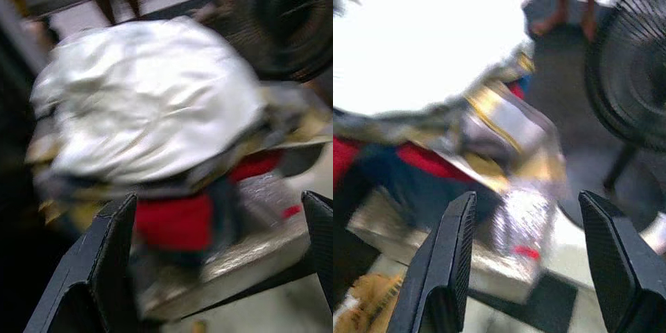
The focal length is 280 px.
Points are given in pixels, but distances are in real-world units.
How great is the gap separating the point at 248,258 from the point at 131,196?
1.594 feet

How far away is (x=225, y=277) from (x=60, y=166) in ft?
1.287

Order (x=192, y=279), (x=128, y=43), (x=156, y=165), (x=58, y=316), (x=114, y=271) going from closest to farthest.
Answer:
(x=58, y=316) < (x=114, y=271) < (x=156, y=165) < (x=128, y=43) < (x=192, y=279)

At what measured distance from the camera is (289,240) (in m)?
0.527

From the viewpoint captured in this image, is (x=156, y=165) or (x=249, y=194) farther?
(x=249, y=194)

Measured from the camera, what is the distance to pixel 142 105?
310 mm

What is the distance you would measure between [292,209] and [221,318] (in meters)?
0.313

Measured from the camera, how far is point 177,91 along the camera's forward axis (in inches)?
11.89

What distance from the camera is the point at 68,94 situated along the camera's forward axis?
33.7 centimetres

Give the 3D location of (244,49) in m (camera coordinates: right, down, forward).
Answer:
(0.170, -0.256, 0.607)

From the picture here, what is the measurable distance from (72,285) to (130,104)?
267mm

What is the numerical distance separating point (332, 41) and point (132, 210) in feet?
2.268

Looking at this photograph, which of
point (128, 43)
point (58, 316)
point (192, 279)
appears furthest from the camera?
point (192, 279)

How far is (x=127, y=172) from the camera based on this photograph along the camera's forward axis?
30.4 centimetres

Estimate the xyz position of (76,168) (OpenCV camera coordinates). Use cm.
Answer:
(-9.6, 0.2, 31.1)

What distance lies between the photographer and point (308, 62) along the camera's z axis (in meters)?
0.623

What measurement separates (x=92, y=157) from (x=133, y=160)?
49 millimetres

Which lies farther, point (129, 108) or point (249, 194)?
point (249, 194)

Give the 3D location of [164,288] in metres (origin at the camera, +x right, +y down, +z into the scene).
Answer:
(-0.003, 0.227, 0.525)

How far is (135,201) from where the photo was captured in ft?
0.361

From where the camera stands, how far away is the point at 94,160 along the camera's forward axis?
304mm

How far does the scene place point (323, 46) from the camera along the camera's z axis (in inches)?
23.47

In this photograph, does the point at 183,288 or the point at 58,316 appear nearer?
the point at 58,316
